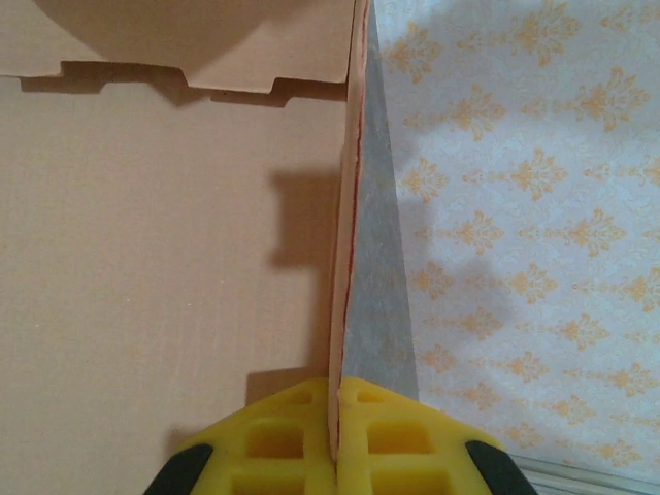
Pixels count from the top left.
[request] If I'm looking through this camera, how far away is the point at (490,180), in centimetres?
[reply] about 45.9 centimeters
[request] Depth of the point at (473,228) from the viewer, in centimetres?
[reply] about 49.3 centimeters
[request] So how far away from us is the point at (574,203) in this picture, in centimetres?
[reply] about 44.0 centimeters
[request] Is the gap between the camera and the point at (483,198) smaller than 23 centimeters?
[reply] nope
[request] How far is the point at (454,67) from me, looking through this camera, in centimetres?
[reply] about 41.6 centimeters
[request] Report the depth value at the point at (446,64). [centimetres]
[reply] about 41.7 centimeters
